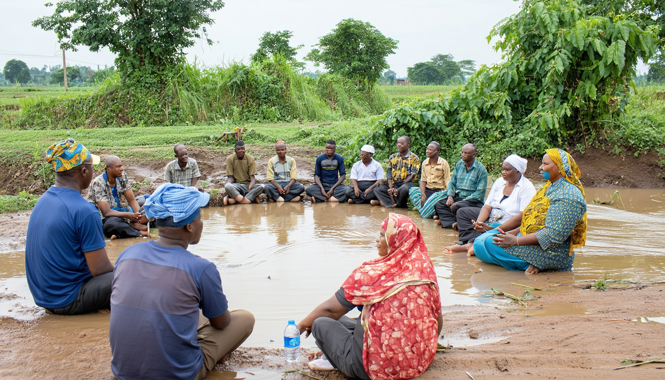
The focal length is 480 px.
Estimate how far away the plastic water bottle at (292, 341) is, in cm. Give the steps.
Edges: (291, 320), (291, 361)
Actual size ≈ 29.2 cm
Size in the image = 361 − 320 = 41 px
Depth = focal length × actual size / size in the image = 480 × 29.2 / 41 = 341.9 cm
